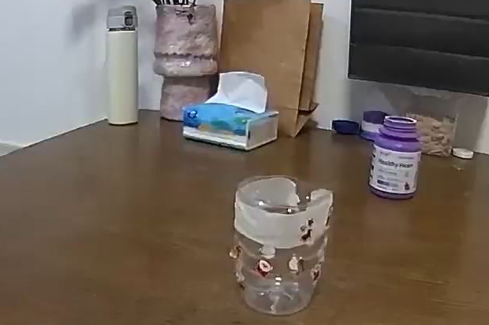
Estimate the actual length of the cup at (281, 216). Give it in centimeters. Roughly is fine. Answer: 11cm
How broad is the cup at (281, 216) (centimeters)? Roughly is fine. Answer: 7cm
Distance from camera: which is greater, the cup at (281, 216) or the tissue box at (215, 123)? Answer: the tissue box
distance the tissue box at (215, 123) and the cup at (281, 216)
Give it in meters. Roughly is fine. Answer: 0.48m
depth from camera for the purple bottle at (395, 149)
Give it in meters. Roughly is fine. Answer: 0.57m
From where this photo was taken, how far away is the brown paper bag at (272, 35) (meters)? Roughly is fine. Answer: 0.86m
